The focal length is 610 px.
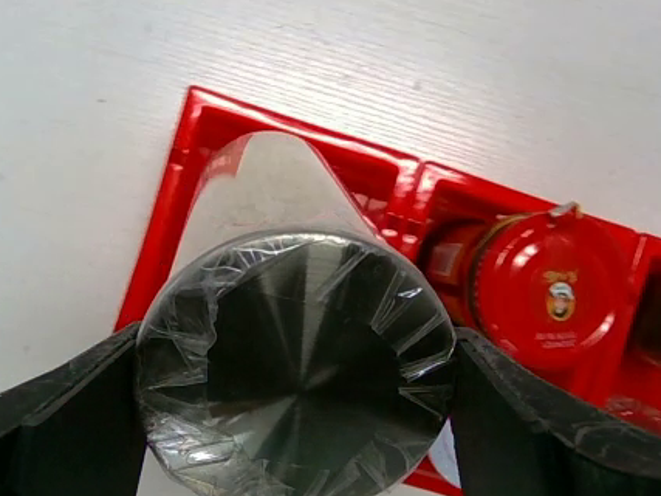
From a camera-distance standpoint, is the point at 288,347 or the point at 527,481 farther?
the point at 288,347

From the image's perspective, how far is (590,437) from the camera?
79 mm

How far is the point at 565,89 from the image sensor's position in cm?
39.0

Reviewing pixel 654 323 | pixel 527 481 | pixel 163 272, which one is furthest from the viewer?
pixel 654 323

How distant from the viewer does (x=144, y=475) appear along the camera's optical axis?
1.226 ft

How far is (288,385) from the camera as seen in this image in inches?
4.67

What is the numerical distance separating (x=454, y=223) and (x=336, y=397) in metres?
0.225

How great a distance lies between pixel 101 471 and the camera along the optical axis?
108mm

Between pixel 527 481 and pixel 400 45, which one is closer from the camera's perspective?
pixel 527 481

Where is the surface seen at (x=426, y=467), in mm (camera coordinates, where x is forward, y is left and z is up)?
(345, -55, -126)

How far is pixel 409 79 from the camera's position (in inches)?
14.99

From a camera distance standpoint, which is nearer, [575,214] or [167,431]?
[167,431]

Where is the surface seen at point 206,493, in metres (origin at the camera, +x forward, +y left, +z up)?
(0.124, 0.026, -0.051)

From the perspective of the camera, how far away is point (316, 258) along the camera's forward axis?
0.381 feet

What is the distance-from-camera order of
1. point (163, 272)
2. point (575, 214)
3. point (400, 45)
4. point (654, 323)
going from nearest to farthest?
point (575, 214), point (163, 272), point (654, 323), point (400, 45)

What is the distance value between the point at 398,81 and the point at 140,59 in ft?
0.515

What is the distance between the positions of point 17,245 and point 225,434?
297 millimetres

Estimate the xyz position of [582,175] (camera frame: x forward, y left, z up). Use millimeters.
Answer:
(393, -162, 46)

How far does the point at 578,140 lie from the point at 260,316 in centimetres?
33.5

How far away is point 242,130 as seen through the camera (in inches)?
11.80

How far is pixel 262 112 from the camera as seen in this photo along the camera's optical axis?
29.8cm

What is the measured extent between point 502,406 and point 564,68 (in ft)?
1.128

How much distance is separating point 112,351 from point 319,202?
0.061 m
